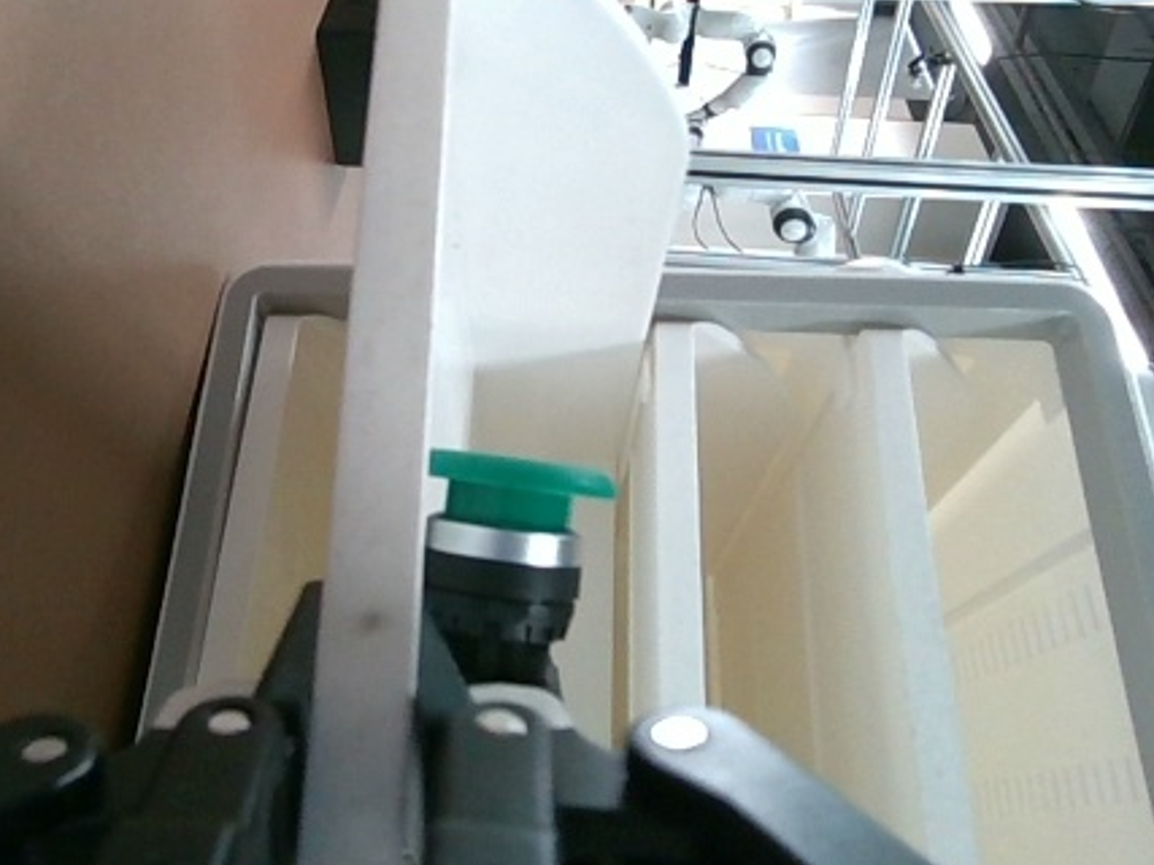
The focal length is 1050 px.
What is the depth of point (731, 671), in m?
0.467
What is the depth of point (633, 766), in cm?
10.9
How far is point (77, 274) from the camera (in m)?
0.259
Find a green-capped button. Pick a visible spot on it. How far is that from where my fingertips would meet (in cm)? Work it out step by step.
Where the fingertips would meet: at (367, 680), depth ≈ 16.4 cm
Green-capped button: at (498, 490), depth ≈ 18.4 cm
Ahead = object depth − fingertip depth = 18.4 − 16.4 = 2.0 cm
Right of the fingertips ≈ 2.2 cm
Down from the fingertips ≈ -2.6 cm
Total distance = √(ahead² + right² + down²) = √(2.0² + 2.2² + (-2.6)²) = 3.9 cm
